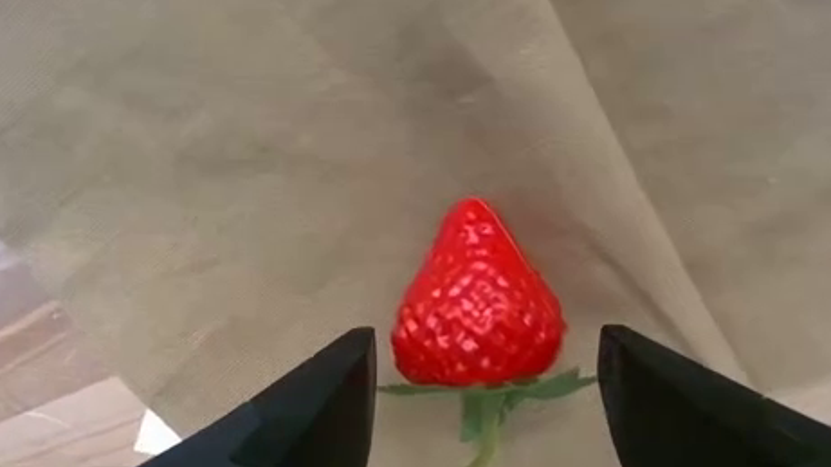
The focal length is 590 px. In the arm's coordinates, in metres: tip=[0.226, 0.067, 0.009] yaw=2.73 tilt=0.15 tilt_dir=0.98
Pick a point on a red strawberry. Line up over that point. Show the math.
Red strawberry: pixel (476, 303)
Spot straight below the gripper: (496, 348)
Gap right in the image ~ -0.004 m
Gap up in the image ~ 0.015 m
Image right, in the arm's axes = (cos(yaw), sin(yaw)) = (cos(2.73), sin(2.73)) = (-0.916, 0.400)
Image up, in the arm's axes = (-sin(yaw), cos(yaw)) = (-0.400, -0.916)
Move = gap right * image right + gap up * image up = -0.004 * (-0.916, 0.400) + 0.015 * (-0.400, -0.916) = (-0.002, -0.015) m
Target = tip + move = (0.226, 0.067) + (-0.002, -0.015) = (0.224, 0.052) m
Distance to move = sqrt((-0.002)**2 + (-0.015)**2) = 0.015 m
Already lined up (within 0.02 m)? 0.015 < 0.02, so yes
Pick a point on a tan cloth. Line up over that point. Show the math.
Tan cloth: pixel (213, 141)
Spot straight below the gripper: (496, 348)
Gap right in the image ~ -0.049 m
Gap up in the image ~ 0.037 m
Image right, in the arm's axes = (cos(yaw), sin(yaw)) = (cos(2.73), sin(2.73)) = (-0.916, 0.400)
Image up, in the arm's axes = (-sin(yaw), cos(yaw)) = (-0.400, -0.916)
Move = gap right * image right + gap up * image up = -0.049 * (-0.916, 0.400) + 0.037 * (-0.400, -0.916) = (0.030, -0.053) m
Target = tip + move = (0.226, 0.067) + (0.030, -0.053) = (0.256, 0.014) m
Distance to move = sqrt(0.030**2 + (-0.053)**2) = 0.061 m
Already lined up (within 0.02 m)? 0.061 >= 0.02, so no
